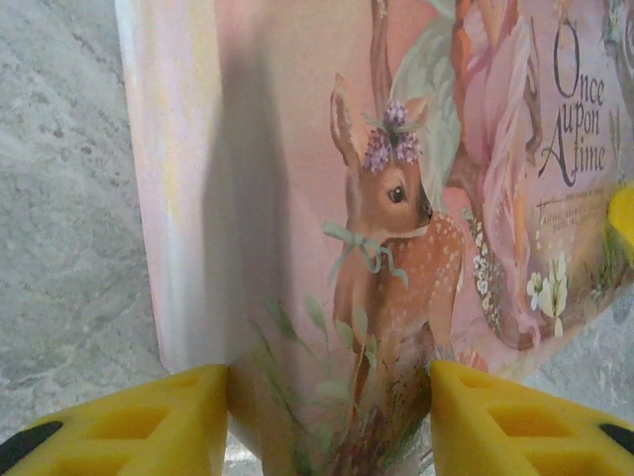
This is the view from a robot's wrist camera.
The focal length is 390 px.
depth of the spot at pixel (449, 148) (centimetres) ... 10
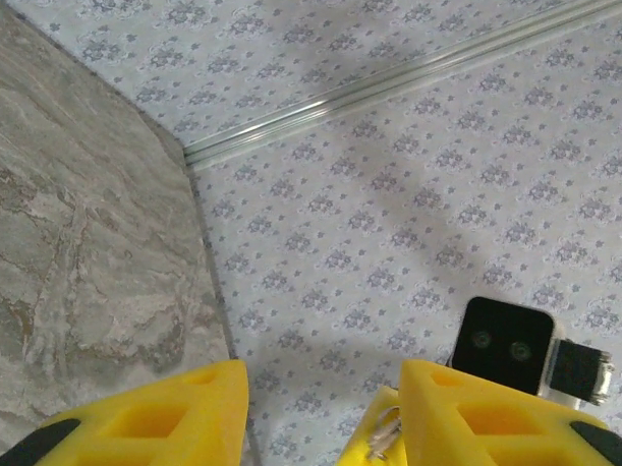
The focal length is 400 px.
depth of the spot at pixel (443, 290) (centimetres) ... 71
